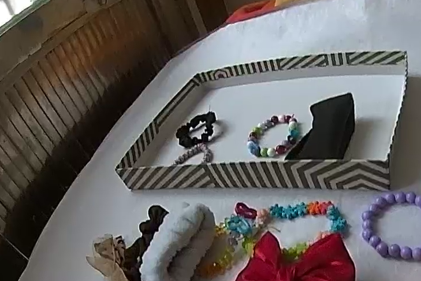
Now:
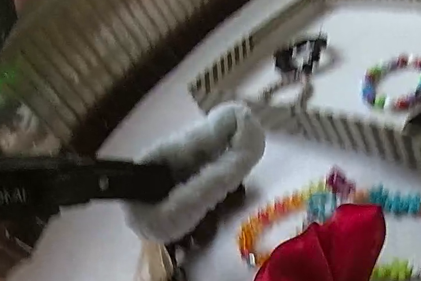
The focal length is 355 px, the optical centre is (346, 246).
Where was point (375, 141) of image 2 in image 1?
[266, 176]
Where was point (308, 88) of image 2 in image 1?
[209, 153]
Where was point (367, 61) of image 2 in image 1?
[248, 126]
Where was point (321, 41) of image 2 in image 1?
[210, 118]
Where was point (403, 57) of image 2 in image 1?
[275, 118]
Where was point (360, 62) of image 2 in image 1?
[243, 127]
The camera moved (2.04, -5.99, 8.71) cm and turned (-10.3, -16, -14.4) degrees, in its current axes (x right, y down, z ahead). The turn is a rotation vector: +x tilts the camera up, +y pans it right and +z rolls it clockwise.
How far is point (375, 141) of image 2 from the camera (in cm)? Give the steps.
Match in image 1: (266, 176)
Lens distortion: small
Corrected for the turn = (266, 176) rotated by (10.3, 16, 14.4) degrees = (393, 102)
Parallax in y = 102 − 141 = -39 px
Pixels from centre = 102 − 246 = -144 px
Depth = (focal length × move down − pixels from centre × move ahead) ÷ parallax = (355 × (-5.99) − (-144) × 8.71) ÷ (-39) = (-2126.45 − (-1254.24)) ÷ (-39) = -872.21 ÷ (-39) = 22.4 cm
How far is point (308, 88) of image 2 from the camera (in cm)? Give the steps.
Match in image 1: (209, 153)
Lens distortion: too large to triangulate
Depth by eye ≈ 29.5 cm
